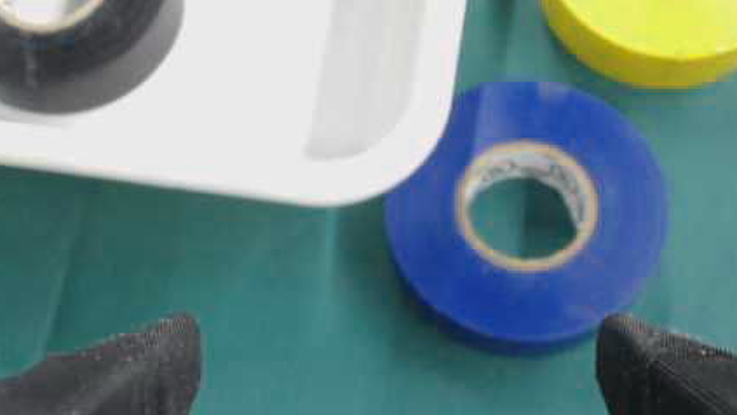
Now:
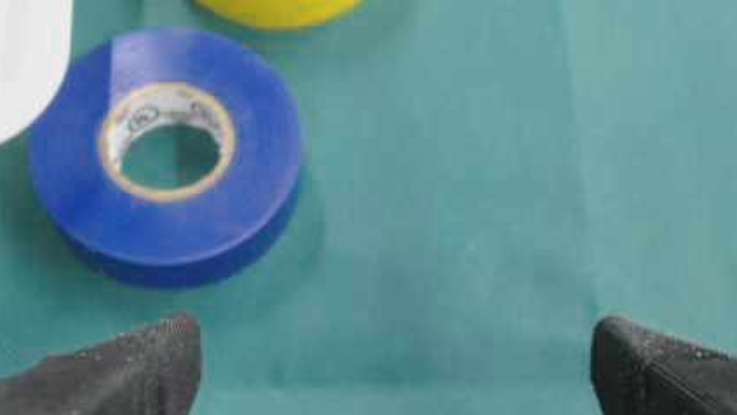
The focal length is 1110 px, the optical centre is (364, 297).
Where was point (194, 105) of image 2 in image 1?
[554, 166]
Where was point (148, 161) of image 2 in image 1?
[499, 221]
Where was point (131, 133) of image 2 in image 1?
[482, 184]
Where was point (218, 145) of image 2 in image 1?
[574, 215]
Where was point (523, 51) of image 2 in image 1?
out of view
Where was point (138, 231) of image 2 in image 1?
[486, 299]
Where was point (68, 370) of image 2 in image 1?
on the gripper
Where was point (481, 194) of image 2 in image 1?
out of view
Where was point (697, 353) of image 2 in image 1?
on the gripper
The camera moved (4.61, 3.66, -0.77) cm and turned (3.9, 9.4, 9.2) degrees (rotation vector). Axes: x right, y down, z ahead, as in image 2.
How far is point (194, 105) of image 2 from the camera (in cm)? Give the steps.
Same point in image 1: (554, 166)
Lens distortion: small
With the camera's turn undone = (554, 166) rotated by (-3.9, -9.4, -9.2) degrees = (353, 230)
Shift in x = 353 − 194 = 159 px
Pixels from centre = 353 − 364 = -11 px
Depth = (focal length × move right − pixels from centre × move ahead) / shift = (1110 × 4.61 − (-11) × (-0.77)) / 159 = (5117.1 − 8.47) / 159 = 5108.63 / 159 = 32.1 cm
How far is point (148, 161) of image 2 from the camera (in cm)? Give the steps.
Same point in image 1: (499, 221)
Lens distortion: small
With the camera's turn undone = (499, 221) rotated by (-3.9, -9.4, -9.2) degrees = (309, 291)
Shift in x = 309 − 148 = 161 px
Pixels from centre = 309 − 364 = -55 px
Depth = (focal length × move right − pixels from centre × move ahead) / shift = (1110 × 4.61 − (-55) × (-0.77)) / 161 = (5117.1 − 42.35) / 161 = 5074.75 / 161 = 31.5 cm
